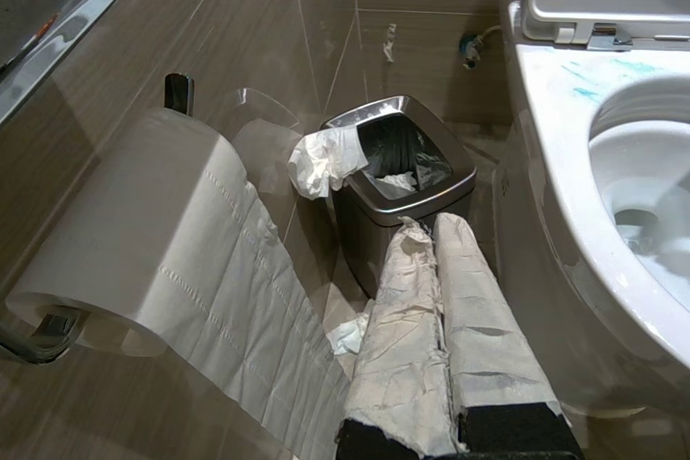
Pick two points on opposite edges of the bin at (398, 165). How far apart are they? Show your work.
Physical size ≈ 21.8 cm
Edge pixels: (336, 220), (445, 126)
Size in pixels = √((445 - 336)² + (220 - 126)²) = 144 px
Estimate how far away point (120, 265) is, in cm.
17.3
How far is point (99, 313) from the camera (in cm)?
16.7
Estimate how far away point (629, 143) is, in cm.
60.9
